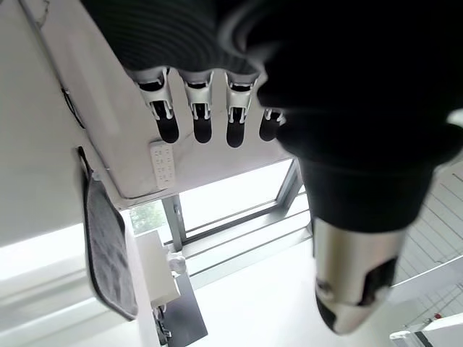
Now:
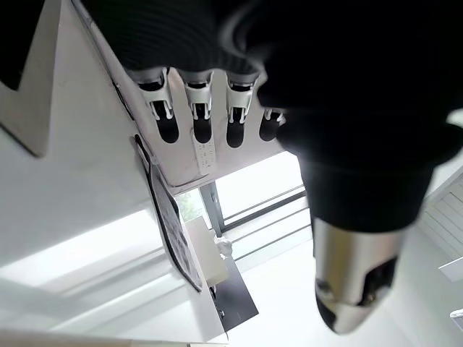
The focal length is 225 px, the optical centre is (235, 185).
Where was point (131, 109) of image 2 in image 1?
[82, 117]
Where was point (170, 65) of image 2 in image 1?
on the gripper
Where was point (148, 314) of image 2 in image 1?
out of view
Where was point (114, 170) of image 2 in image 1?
[24, 198]
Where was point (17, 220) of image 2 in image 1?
out of view
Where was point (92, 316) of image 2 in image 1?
out of view
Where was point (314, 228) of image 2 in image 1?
on the gripper
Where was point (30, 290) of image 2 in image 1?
out of view
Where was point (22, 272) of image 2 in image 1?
out of view
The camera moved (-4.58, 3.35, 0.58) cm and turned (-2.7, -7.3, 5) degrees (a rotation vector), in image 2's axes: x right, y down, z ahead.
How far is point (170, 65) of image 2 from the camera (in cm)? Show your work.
In image 1: it moves with the camera, so can't triangulate
Depth: about 7.9 cm
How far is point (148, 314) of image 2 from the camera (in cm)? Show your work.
In image 1: out of view, so can't triangulate
Depth: about 16.6 cm
